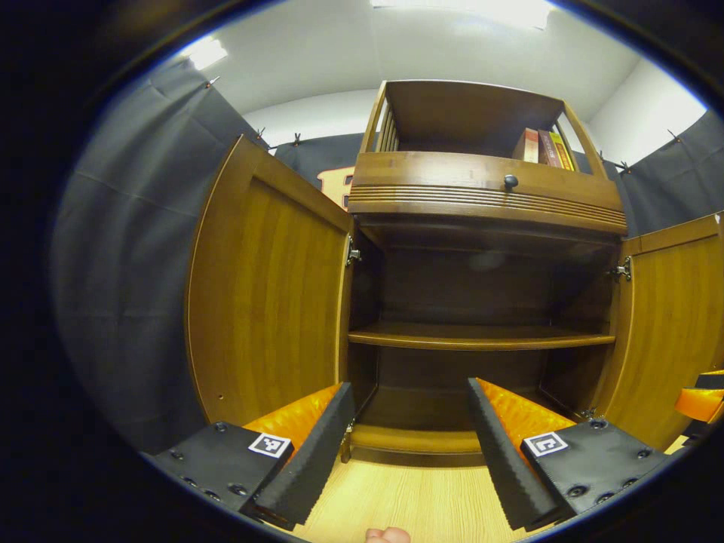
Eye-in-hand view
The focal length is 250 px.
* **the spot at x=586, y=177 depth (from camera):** 0.29 meters
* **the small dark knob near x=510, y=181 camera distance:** 0.33 meters
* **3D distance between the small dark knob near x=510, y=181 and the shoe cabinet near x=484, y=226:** 0.11 meters
